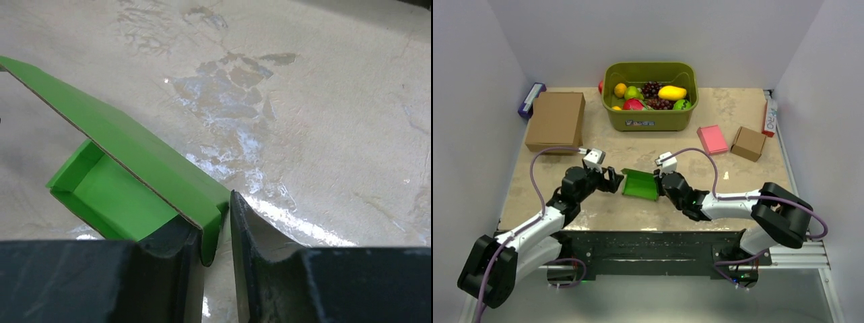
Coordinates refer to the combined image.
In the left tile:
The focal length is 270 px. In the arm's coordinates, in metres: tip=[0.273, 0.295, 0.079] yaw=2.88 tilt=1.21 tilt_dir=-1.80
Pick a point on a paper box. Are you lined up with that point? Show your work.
Paper box: at (128, 195)
Where the gripper would land if lowered vertically: (225, 214)
Error right in the image ≈ -0.077 m
Error up in the image ≈ 0.014 m
Image right, in the arm's axes = (cos(yaw), sin(yaw)) = (cos(2.88), sin(2.88)) = (-0.966, 0.259)
Image up, in the arm's axes = (-sin(yaw), cos(yaw)) = (-0.259, -0.966)
Move = error right × image right + error up × image up = -0.077 × (-0.966, 0.259) + 0.014 × (-0.259, -0.966) = (0.071, -0.033) m
Target = tip + move = (0.273, 0.295) + (0.071, -0.033) = (0.344, 0.262) m
Distance to move = √(0.071² + (-0.033)²) = 0.078 m
Lined up (within 0.02 m)? 0.078 ≥ 0.02, so no
